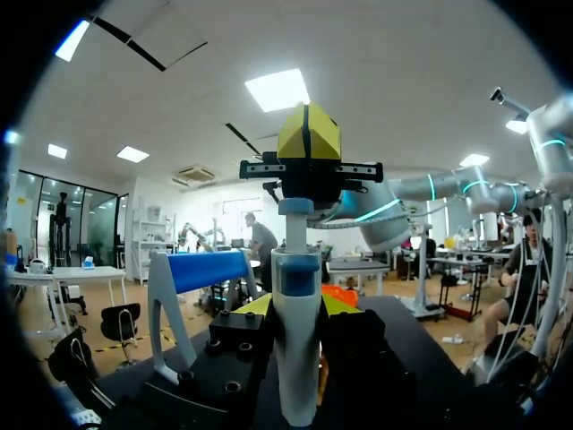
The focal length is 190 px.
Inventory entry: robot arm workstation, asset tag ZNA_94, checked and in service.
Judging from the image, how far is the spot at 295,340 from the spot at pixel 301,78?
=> 2.04 metres
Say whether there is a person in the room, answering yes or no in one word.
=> Yes
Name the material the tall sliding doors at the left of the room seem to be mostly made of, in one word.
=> Glass
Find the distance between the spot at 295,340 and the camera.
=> 0.10 metres
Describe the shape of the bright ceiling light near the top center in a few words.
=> A flat four-sided panel
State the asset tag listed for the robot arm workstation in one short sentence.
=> The asset tag is ZNA_94.
